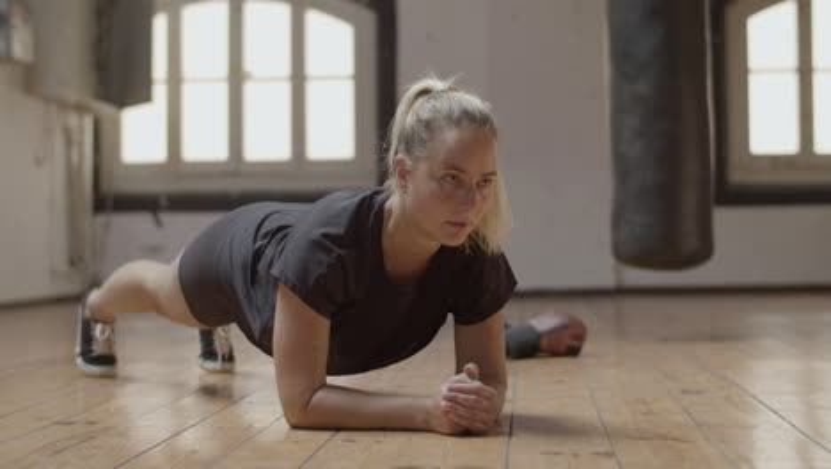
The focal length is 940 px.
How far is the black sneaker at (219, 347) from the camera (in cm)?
263.9
